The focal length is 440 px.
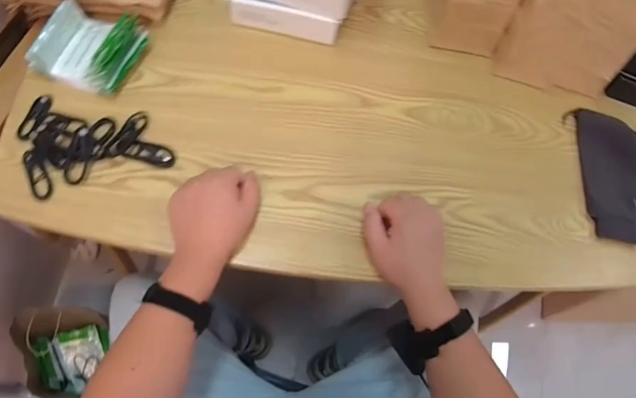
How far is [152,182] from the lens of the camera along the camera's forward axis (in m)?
0.529

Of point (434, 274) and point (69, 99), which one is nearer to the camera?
point (434, 274)

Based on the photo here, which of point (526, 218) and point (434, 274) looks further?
point (526, 218)

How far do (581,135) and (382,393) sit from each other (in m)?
0.518

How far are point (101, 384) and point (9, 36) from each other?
2.358ft

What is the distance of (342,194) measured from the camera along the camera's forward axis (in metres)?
0.569

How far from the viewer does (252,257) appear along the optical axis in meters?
0.520

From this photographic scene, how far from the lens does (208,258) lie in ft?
1.508

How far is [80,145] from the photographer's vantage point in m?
0.511

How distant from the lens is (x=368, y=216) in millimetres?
524

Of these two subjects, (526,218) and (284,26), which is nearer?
(526,218)

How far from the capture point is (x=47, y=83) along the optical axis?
0.557 m

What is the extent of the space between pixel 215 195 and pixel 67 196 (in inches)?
8.42

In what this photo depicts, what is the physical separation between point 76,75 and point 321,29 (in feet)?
1.275

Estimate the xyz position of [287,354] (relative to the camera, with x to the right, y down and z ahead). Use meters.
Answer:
(-0.074, 0.450, 1.200)

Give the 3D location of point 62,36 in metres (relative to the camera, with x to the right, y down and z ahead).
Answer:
(-0.396, -0.249, 0.562)

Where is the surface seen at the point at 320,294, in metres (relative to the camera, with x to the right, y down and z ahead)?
(0.011, 0.270, 1.219)

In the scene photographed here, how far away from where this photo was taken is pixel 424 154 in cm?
61.0

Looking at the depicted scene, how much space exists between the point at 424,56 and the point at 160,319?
1.840ft

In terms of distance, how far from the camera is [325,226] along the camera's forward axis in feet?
1.800

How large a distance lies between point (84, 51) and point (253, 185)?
35.7cm
